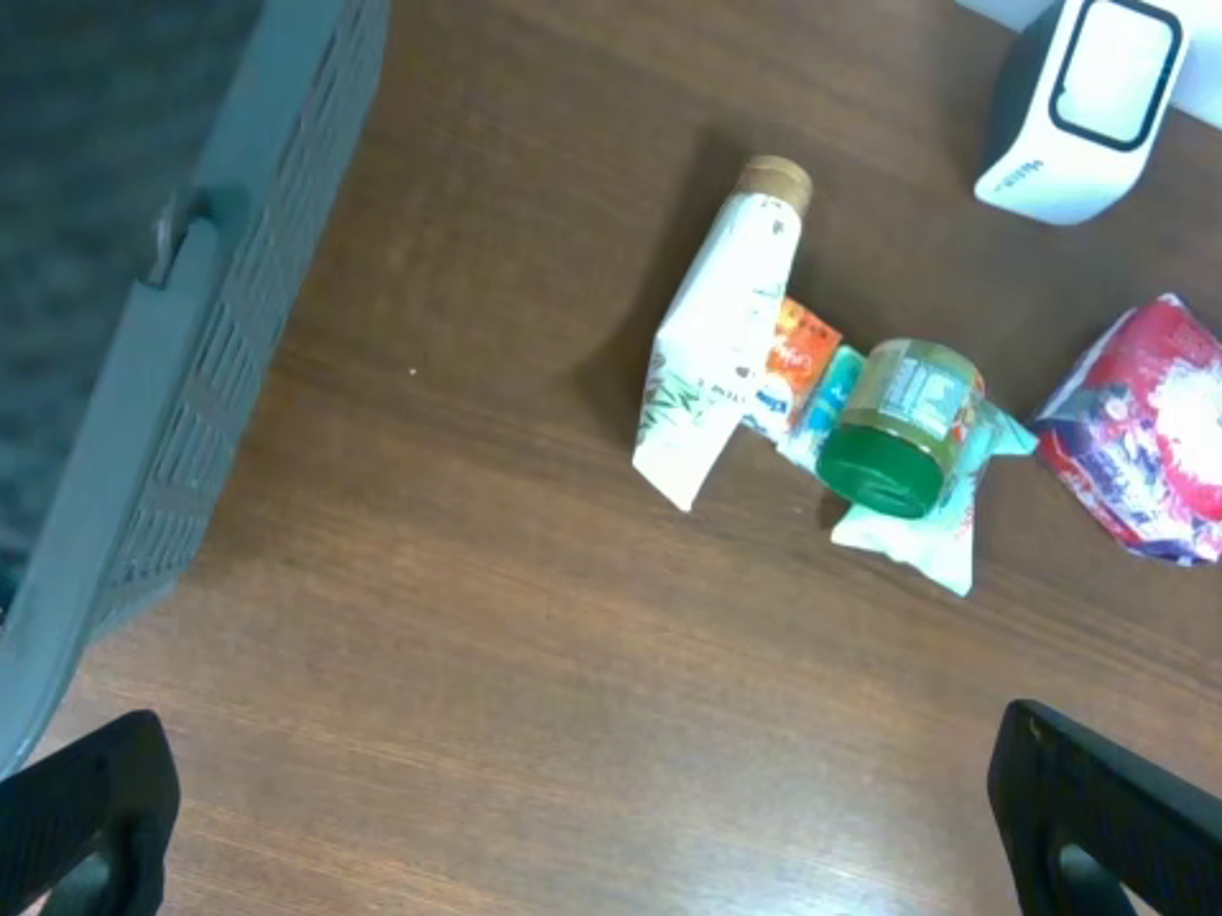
Prompt: How far is the white barcode scanner located at (1093, 59) from where the picture was taken? (Unit: centimetres) Answer in a sentence.
Response: The estimated depth of the white barcode scanner located at (1093, 59) from the camera is 50.6 centimetres.

Prompt: Any idea how wide the jar located at (889, 458) is? (Unit: centimetres) Answer in a sentence.
Response: The jar located at (889, 458) is approximately 6.6 centimetres in width.

Prompt: So how long's the jar located at (889, 458)? (Unit: centimetres) Answer in a sentence.
Response: From one end to the other, the jar located at (889, 458) is roughly 9.6 centimetres.

Prompt: How far is the jar located at (889, 458) from me, looking through this camera? (Unit: centimetres) Answer in a sentence.
Response: From the viewpoint of this photo, the jar located at (889, 458) is 43.5 centimetres away.

